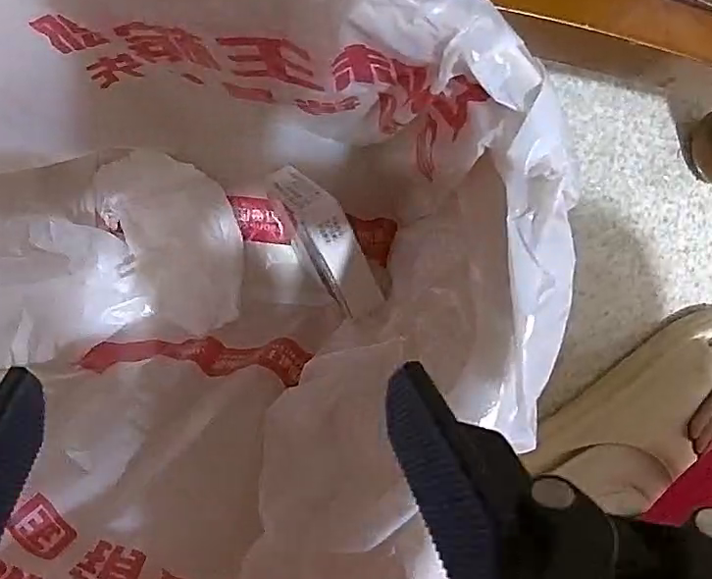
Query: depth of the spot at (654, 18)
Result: 20.3 cm
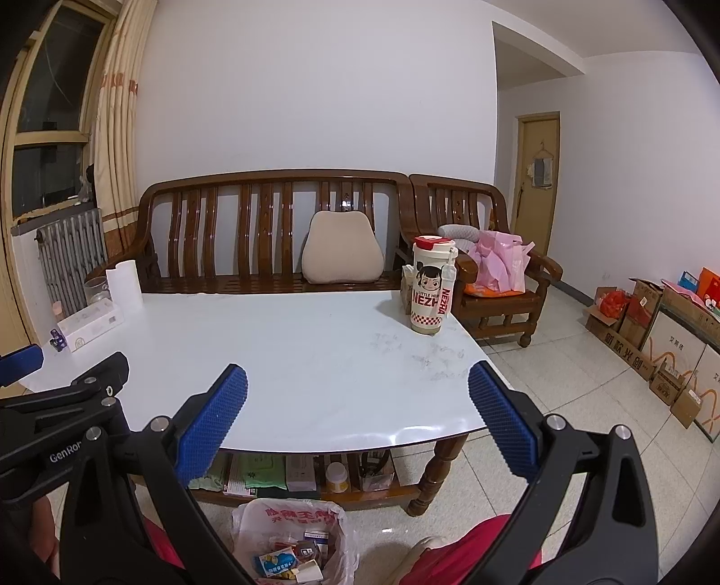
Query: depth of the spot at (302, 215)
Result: 155.2 cm
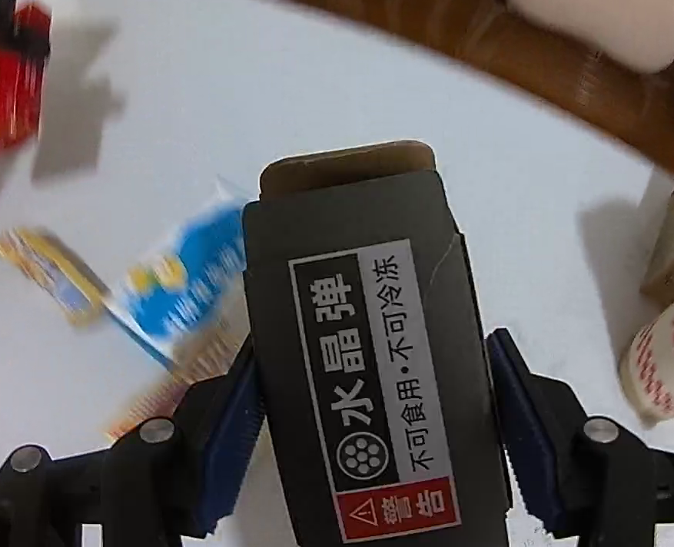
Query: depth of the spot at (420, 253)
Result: 10.2 cm
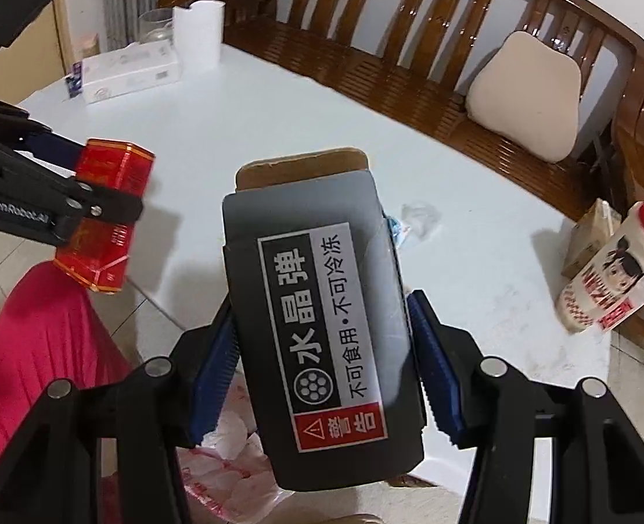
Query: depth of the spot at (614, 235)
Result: 31.3 cm
